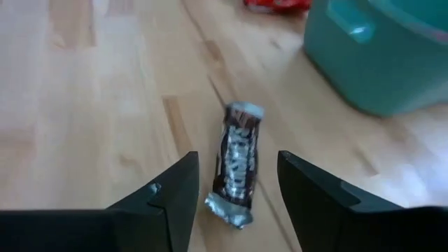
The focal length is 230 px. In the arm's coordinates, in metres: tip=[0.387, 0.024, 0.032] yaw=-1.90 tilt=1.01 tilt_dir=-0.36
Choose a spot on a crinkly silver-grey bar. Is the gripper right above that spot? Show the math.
Crinkly silver-grey bar: at (238, 164)
Where the gripper would land: (239, 181)
Error right in the image: about 0.000 m
Error up in the image: about 0.010 m
Image right, in the arm's axes = (cos(yaw), sin(yaw)) = (cos(-1.90), sin(-1.90)) = (-0.323, -0.946)
Image up, in the arm's axes = (-sin(yaw), cos(yaw)) = (0.946, -0.323)
Move = error right * image right + error up * image up = 0.000 * (-0.323, -0.946) + 0.010 * (0.946, -0.323) = (0.009, -0.003) m
Goal = tip + move = (0.387, 0.024) + (0.009, -0.003) = (0.396, 0.021) m
Length of the move = sqrt(0.009^2 + (-0.003)^2) = 0.009 m
Lined up (within 0.02 m)? 0.009 < 0.02, so yes
